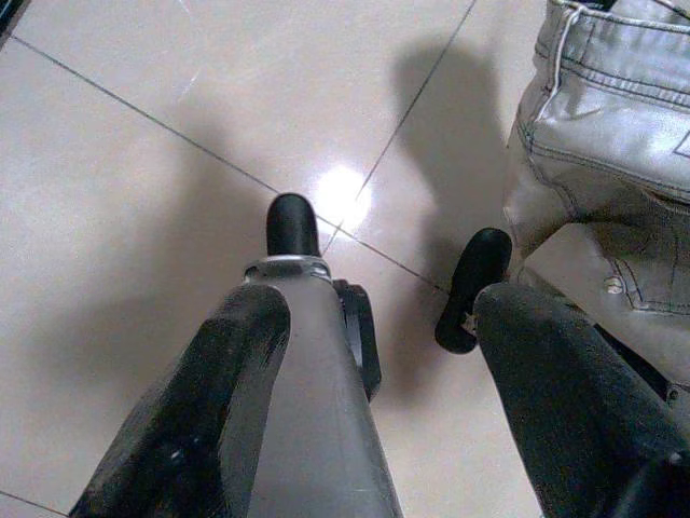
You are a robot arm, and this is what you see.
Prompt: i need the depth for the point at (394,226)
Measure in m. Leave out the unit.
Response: 0.618

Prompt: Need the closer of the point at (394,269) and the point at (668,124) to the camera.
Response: point at (668,124)

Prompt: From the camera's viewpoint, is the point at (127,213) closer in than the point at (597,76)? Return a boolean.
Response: False

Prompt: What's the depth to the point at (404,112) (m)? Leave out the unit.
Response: 0.591

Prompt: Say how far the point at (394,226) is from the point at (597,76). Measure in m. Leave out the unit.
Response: 0.372

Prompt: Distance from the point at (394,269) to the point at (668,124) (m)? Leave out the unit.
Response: 0.413

